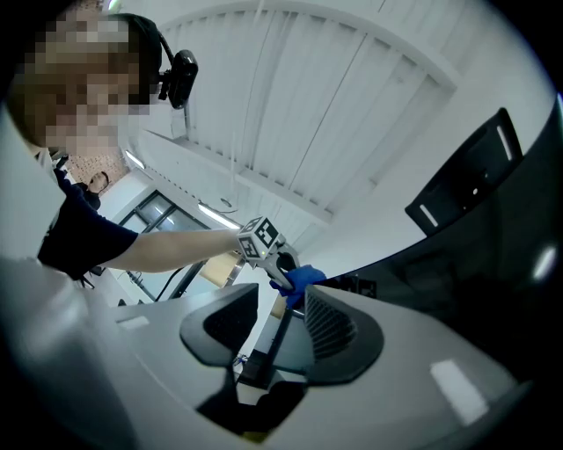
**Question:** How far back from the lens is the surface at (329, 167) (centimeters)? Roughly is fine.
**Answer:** 127 centimeters

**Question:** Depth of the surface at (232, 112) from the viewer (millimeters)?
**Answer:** 1182 millimeters

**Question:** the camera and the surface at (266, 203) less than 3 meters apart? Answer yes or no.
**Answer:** yes

